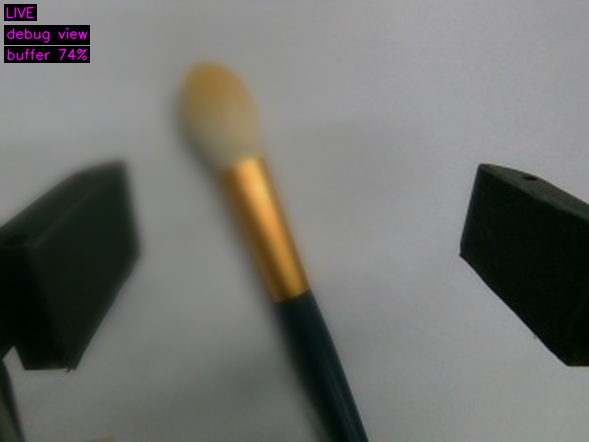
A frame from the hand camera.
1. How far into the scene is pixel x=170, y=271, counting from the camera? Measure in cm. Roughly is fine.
12
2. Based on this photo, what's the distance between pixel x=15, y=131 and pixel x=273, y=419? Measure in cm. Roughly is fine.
12
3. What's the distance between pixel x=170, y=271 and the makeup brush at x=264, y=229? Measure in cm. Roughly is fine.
3
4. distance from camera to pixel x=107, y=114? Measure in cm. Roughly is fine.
13
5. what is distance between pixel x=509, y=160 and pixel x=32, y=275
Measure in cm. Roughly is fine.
19
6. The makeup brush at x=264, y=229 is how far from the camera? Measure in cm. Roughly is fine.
13
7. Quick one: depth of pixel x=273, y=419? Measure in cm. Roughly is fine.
13
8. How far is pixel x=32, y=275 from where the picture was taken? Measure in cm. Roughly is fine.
6
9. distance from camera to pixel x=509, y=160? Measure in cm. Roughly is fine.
19
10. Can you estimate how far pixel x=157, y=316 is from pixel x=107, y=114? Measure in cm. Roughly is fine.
7
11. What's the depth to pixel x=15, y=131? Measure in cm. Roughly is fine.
12
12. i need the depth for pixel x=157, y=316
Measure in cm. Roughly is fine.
12
